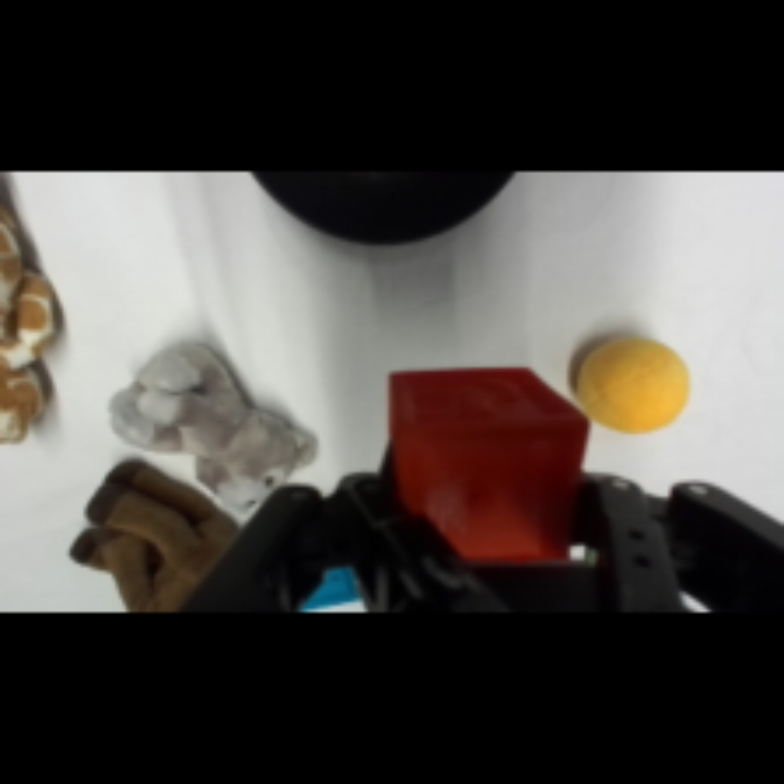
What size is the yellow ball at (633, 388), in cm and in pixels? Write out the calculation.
True size: about 6.3 cm
Endpoints: (633, 341), (633, 432)
Size in the image = 432 - 341 = 91 px
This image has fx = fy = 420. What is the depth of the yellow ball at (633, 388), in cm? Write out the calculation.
Depth = focal length * true size / size in the image = 420 * 6.3 / 91 = 29.1 cm
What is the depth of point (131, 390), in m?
0.293
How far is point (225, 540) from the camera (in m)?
0.347
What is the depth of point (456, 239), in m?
0.303
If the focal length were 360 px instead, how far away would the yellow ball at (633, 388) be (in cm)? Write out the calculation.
Depth = focal length * true size / size in the image = 360 * 6.3 / 91 = 24.9 cm
